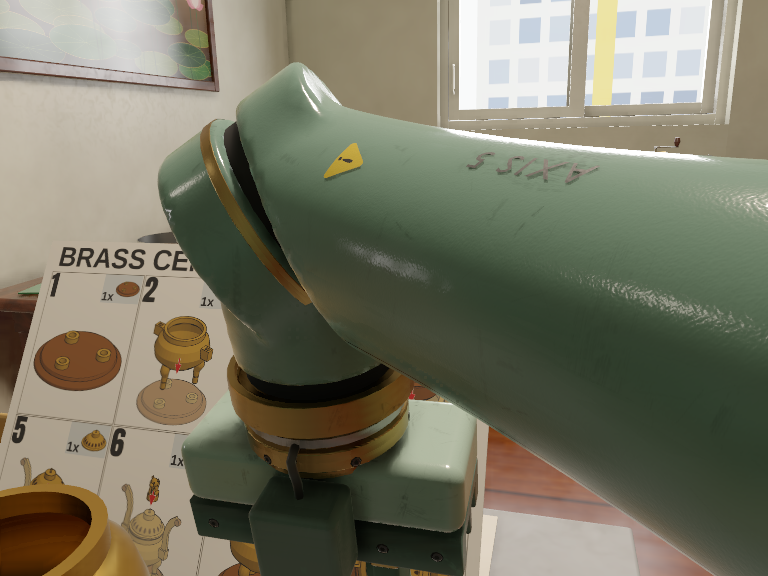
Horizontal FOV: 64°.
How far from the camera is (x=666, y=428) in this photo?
0.253ft

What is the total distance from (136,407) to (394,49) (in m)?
3.06

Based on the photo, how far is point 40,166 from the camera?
5.913 ft

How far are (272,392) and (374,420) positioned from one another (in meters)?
0.04

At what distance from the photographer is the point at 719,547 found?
77 mm

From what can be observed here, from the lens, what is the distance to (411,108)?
10.843 ft

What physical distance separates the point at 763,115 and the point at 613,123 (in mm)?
657

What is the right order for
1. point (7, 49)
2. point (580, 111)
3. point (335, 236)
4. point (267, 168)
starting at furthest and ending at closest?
1. point (580, 111)
2. point (7, 49)
3. point (267, 168)
4. point (335, 236)

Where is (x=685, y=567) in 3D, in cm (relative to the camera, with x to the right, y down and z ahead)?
(79.5, 73.7, 163.3)

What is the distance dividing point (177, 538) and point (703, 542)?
18.78 inches

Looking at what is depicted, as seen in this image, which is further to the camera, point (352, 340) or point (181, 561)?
point (181, 561)

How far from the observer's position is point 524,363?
3.79 inches

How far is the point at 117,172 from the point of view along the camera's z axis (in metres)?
2.12

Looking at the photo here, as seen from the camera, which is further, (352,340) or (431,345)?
(352,340)

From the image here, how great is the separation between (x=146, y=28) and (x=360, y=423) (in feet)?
7.81

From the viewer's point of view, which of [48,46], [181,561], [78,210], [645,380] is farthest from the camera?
[78,210]

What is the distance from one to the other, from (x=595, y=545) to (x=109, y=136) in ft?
6.64

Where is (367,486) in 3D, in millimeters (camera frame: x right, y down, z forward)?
(-6, 71, 221)

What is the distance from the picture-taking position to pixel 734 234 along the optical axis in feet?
0.25

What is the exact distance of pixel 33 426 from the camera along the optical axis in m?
0.54

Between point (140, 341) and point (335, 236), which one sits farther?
point (140, 341)

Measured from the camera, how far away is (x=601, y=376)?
8.4 centimetres

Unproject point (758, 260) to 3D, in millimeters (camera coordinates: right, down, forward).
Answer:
(44, -3, 73)
